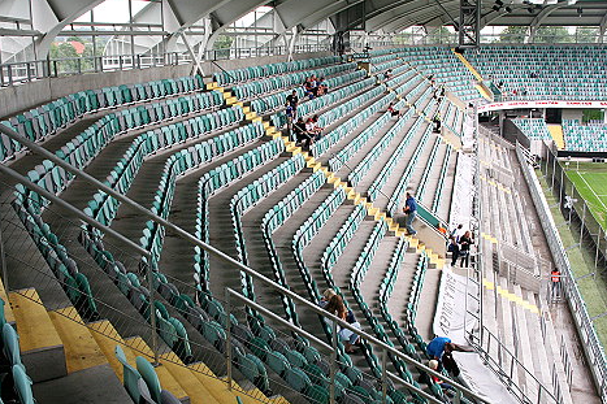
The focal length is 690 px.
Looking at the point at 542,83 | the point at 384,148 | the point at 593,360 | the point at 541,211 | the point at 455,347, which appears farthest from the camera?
the point at 542,83

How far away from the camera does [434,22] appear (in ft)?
159

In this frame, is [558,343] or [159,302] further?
[558,343]

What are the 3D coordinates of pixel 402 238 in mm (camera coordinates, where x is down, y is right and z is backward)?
(753, 2043, -14400)

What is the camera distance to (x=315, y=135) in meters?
15.9

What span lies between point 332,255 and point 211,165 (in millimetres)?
3046

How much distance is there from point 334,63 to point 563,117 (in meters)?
23.5

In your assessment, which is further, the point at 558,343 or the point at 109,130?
the point at 558,343

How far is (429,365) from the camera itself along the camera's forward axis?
27.6 ft

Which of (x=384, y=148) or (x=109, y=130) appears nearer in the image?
(x=109, y=130)

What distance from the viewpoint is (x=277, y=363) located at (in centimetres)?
549

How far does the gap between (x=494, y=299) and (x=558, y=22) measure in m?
39.6

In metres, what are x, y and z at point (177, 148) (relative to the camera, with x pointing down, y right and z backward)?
(-0.95, -2.25, -12.30)

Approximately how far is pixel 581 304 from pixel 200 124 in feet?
27.9

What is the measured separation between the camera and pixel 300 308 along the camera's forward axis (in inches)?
345

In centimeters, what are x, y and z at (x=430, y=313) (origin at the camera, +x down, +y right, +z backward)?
(187, 213, -1166)

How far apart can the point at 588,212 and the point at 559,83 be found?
26608 millimetres

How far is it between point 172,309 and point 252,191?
20.8ft

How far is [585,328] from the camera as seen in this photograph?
1361 cm

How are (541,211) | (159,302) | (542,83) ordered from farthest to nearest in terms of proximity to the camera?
1. (542,83)
2. (541,211)
3. (159,302)

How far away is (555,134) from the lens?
44119 mm

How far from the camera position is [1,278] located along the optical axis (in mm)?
4221

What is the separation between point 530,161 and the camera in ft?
113
